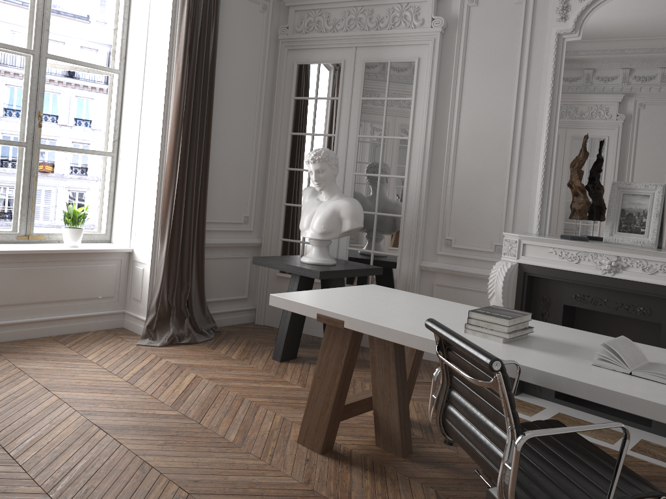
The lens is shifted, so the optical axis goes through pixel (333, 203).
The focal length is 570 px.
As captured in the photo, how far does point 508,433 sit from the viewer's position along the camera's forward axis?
155cm

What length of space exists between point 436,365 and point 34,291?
320 centimetres

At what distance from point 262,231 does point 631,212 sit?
320 centimetres

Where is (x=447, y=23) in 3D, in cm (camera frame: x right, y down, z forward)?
(95, -150, 480)

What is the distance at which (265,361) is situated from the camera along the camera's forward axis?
14.3 ft

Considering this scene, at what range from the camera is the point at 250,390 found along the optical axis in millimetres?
3708

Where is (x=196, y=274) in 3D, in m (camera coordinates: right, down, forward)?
(-1.18, 0.62, 4.94)

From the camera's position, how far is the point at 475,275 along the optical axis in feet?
15.1

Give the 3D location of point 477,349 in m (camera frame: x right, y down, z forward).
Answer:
(0.41, 0.41, 1.62)

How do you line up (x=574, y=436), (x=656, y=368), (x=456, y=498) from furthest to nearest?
1. (x=456, y=498)
2. (x=656, y=368)
3. (x=574, y=436)

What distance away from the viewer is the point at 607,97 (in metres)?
4.09

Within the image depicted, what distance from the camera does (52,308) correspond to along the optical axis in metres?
4.52

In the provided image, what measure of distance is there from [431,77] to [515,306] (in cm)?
197

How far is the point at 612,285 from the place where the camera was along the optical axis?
3655 millimetres

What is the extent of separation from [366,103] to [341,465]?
3136mm

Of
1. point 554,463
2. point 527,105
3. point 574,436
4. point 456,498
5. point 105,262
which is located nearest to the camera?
point 554,463

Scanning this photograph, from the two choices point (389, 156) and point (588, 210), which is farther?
point (389, 156)

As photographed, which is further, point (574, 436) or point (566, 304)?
point (566, 304)

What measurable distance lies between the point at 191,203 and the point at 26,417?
213cm

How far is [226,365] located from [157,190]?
155 centimetres

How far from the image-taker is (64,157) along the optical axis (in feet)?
24.6

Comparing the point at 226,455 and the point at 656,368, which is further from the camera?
the point at 226,455

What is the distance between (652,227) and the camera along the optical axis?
3.80m
